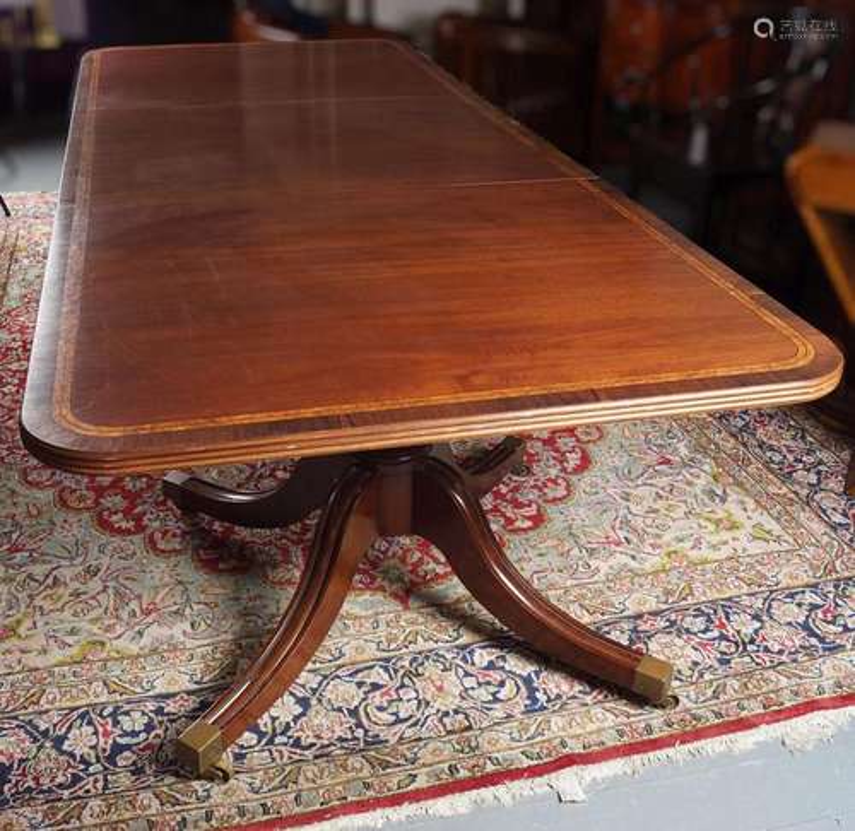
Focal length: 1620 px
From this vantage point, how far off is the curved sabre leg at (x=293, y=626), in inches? That's 93.6 inches.
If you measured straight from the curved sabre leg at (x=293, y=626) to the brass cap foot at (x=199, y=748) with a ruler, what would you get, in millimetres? Straight line: 237 millimetres.
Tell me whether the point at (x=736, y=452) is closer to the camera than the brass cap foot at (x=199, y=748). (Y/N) N
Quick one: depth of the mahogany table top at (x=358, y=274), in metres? About 2.165 metres from the camera.
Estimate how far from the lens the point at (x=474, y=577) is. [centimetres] Somewhere near 244.5 centimetres.
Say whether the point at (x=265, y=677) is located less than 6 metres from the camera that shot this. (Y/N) Y
